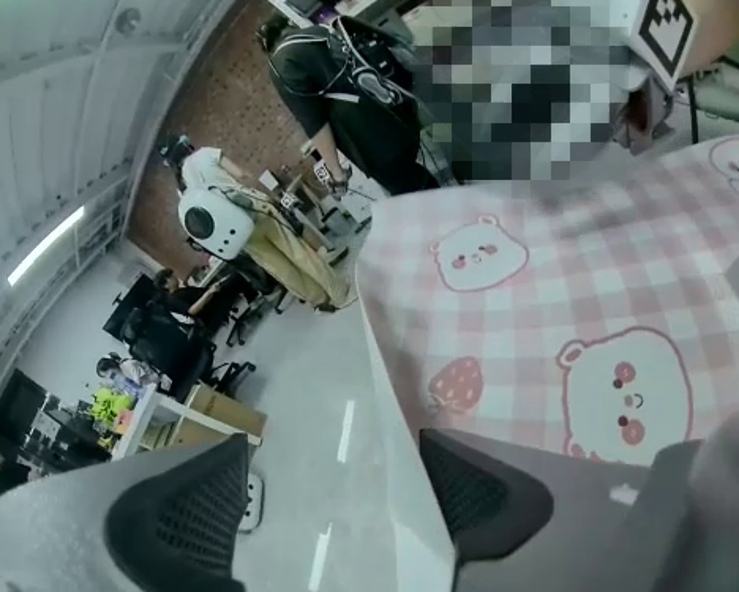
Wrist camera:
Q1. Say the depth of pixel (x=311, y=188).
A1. 2.51 m.

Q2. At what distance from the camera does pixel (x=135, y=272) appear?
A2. 2.95 m.

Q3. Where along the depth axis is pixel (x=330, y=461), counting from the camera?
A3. 0.94 m.

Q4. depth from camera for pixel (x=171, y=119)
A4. 1.83 m.

